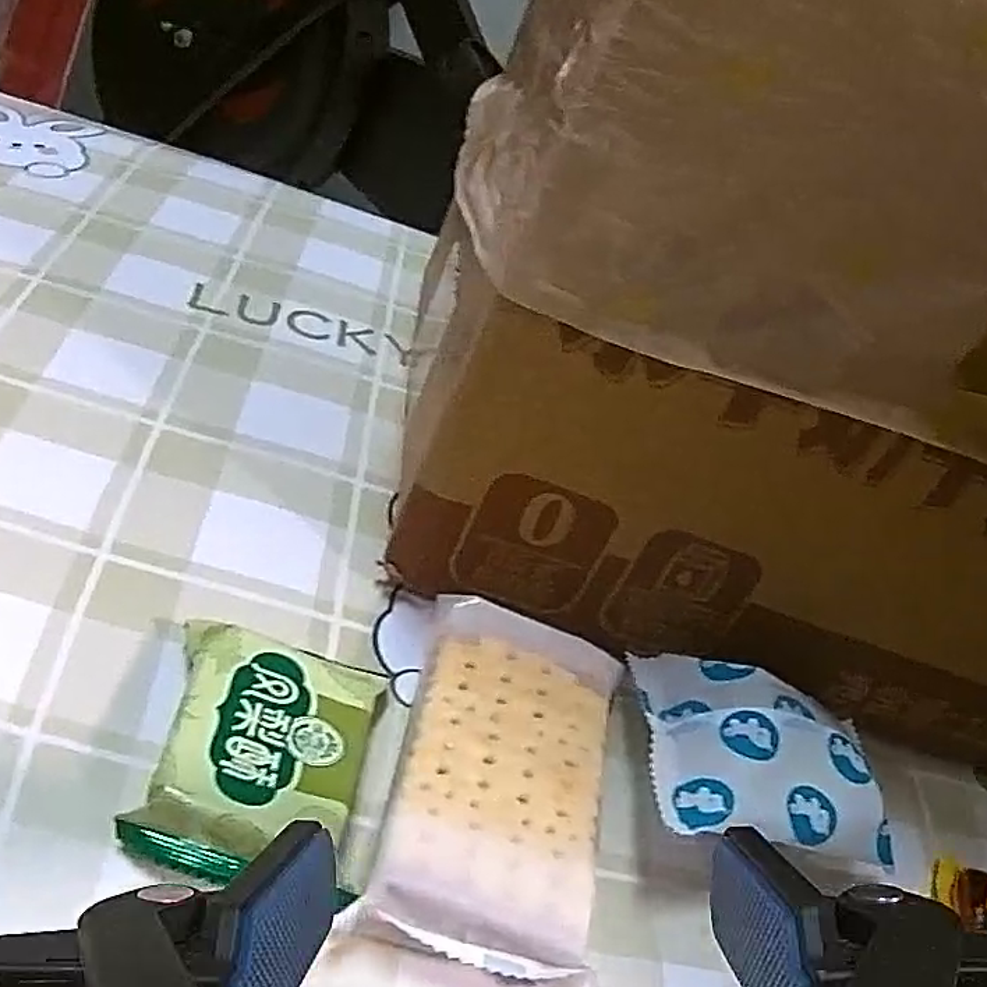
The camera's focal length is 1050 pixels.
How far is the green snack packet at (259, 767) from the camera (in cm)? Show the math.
Real size ~ 4.3 cm
Edges: (169, 735), (352, 800)
Apparent size = sqrt((352 - 169)**2 + (800 - 735)**2) = 194 px
Depth = focal length * real size / apparent size = 1050 * 4.3 / 194 = 23.3 cm
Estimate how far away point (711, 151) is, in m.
0.21
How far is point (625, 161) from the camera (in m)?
0.21
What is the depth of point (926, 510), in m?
0.28
